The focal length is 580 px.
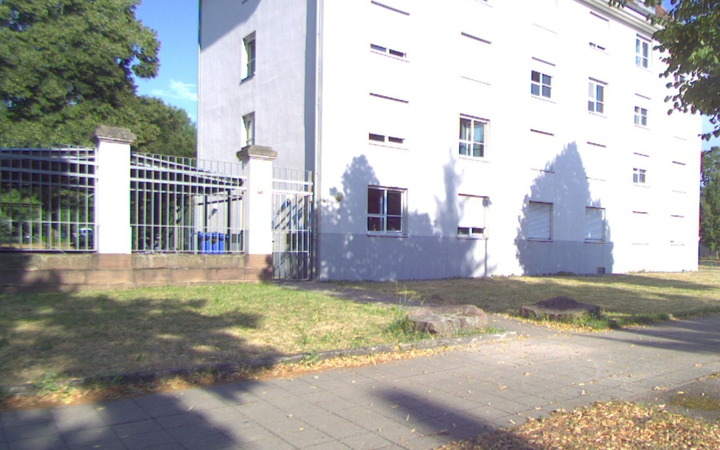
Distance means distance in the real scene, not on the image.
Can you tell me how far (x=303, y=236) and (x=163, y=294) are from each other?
5.39m

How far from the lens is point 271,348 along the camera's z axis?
7.06 metres

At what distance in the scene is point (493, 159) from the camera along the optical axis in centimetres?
2069

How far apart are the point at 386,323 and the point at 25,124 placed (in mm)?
24148

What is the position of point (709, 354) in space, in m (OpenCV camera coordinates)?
(4.54, 1.61, 6.96)

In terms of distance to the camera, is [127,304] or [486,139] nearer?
[127,304]

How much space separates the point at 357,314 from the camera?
983 cm

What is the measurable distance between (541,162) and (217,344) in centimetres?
1788

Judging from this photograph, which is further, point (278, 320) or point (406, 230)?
point (406, 230)

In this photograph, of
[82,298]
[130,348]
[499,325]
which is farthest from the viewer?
[82,298]

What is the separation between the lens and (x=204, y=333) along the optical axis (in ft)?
26.4

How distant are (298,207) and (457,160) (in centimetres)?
569

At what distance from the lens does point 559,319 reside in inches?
391

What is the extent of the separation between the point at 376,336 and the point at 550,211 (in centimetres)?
1648

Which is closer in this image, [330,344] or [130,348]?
[130,348]

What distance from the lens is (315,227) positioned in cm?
1685

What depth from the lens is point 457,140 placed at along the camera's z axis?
19688 millimetres

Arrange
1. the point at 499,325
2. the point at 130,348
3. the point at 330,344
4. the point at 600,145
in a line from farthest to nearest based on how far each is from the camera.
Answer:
1. the point at 600,145
2. the point at 499,325
3. the point at 330,344
4. the point at 130,348

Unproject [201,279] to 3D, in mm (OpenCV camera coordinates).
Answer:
(-3862, 1319, 14813)

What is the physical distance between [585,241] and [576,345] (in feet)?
57.8

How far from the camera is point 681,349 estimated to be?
7277 mm

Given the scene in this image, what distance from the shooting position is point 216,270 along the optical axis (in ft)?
49.3

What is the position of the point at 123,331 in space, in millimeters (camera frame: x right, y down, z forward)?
(-3148, 1397, 8176)
